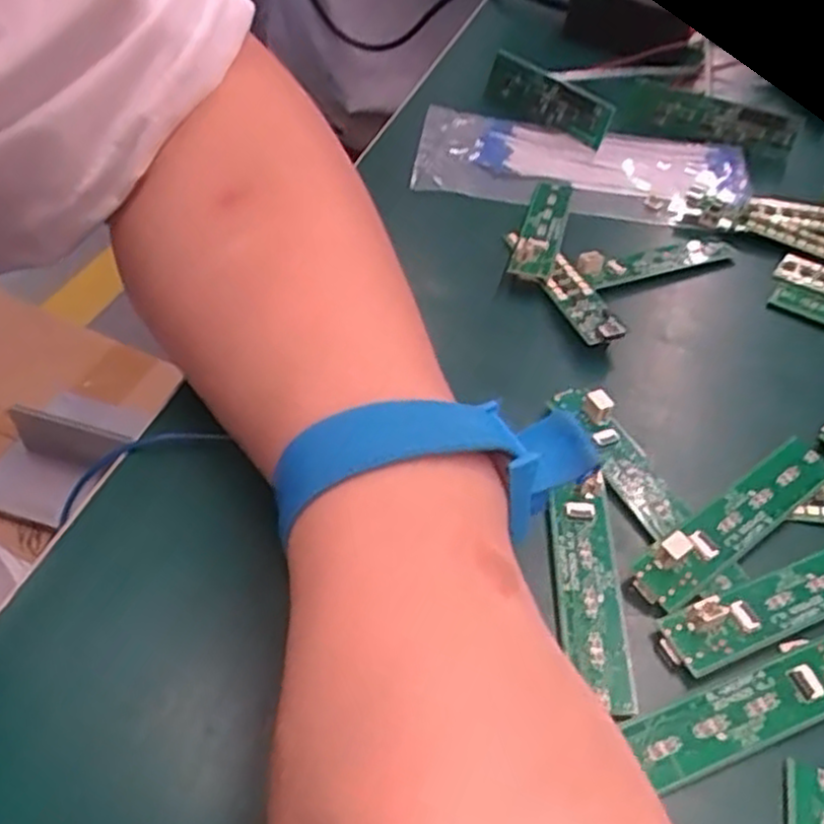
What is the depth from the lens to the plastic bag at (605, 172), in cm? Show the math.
Opposite edges: (418, 147), (750, 194)
Physical size across the view ≈ 16.4 cm
Size in pixels = sqrt((750 - 418)^2 + (194 - 147)^2) = 335 px
Focal length ≈ 790 px
Depth = focal length * physical size / size in pixels = 790 * 16.4 / 335 = 38.7 cm
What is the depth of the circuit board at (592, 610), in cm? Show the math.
Opposite edges: (581, 483), (616, 719)
Physical size across the view ≈ 6.6 cm
Size in pixels = sqrt((616 - 581)^2 + (719 - 483)^2) = 239 px
Depth = focal length * physical size / size in pixels = 790 * 6.6 / 239 = 21.8 cm
